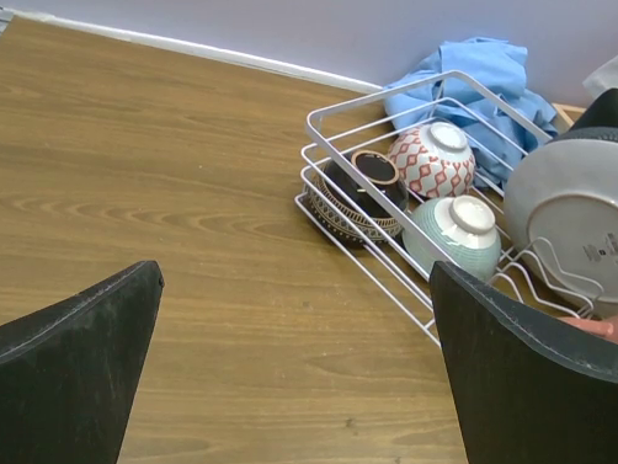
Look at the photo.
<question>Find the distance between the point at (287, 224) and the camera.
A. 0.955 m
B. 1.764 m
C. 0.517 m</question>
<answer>C</answer>
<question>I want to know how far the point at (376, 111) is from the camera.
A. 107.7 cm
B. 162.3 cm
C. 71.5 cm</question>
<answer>C</answer>
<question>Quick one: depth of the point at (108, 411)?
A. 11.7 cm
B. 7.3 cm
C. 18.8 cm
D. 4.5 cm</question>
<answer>A</answer>
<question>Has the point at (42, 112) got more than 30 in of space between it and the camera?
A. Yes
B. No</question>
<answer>B</answer>
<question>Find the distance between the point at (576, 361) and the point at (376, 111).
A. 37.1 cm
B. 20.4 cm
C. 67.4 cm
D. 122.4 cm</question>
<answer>C</answer>
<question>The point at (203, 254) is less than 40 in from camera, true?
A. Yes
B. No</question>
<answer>A</answer>
